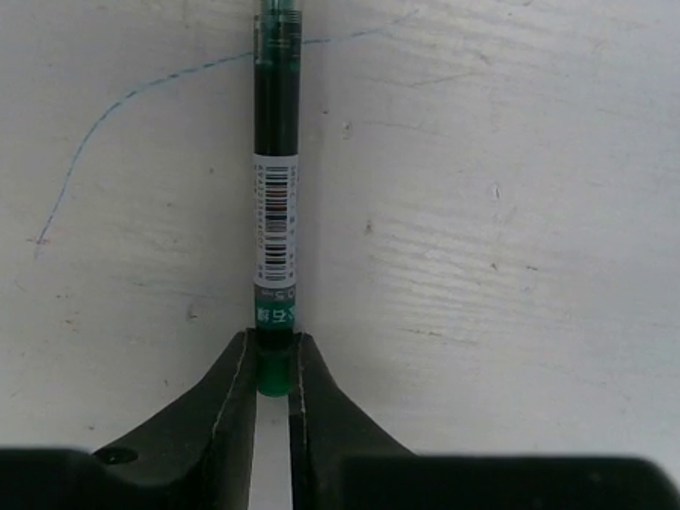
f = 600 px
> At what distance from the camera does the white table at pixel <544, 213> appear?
about 141 mm
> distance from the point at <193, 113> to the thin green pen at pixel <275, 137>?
about 20 mm
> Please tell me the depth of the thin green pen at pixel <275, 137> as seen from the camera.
about 126 mm
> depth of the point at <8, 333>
about 143 mm
